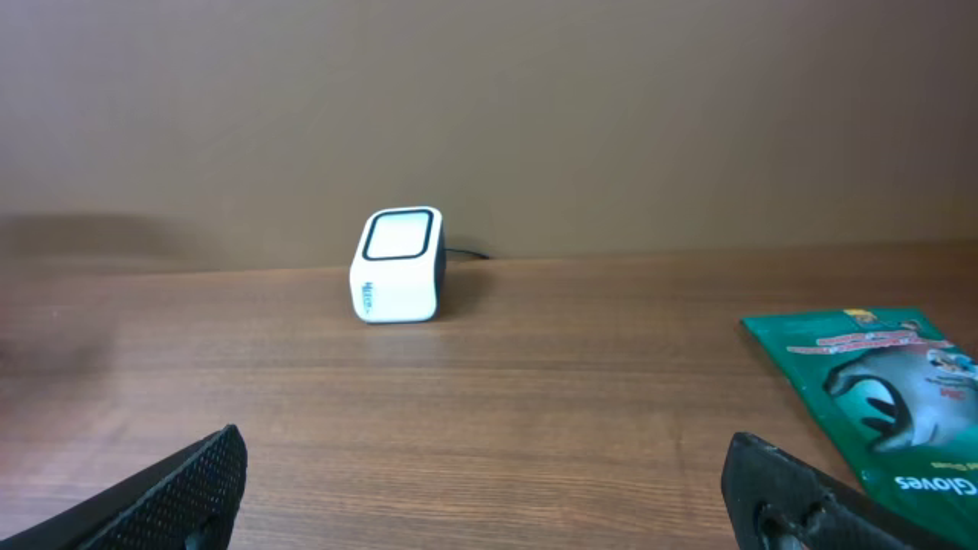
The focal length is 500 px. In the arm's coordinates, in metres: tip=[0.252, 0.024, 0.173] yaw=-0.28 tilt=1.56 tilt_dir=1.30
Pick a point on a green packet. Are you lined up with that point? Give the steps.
Green packet: pixel (884, 379)
Where the gripper would land if lowered vertically: below the picture
Gap right in the picture ≈ 0.265 m
Gap up in the picture ≈ 0.212 m
Picture right, in the arm's axes = (cos(yaw), sin(yaw)) = (cos(-0.28), sin(-0.28)) = (0.961, -0.276)
Picture up, in the arm's axes = (-sin(yaw), cos(yaw)) = (0.276, 0.961)
Move = gap right · picture right + gap up · picture up = 0.265 · (0.961, -0.276) + 0.212 · (0.276, 0.961) = (0.313, 0.131) m
Target = tip + move = (0.252, 0.024) + (0.313, 0.131) = (0.565, 0.155) m
Distance to move = √(0.313² + 0.131²) = 0.339 m
Lined up (within 0.02 m)? 0.339 ≥ 0.02, so no
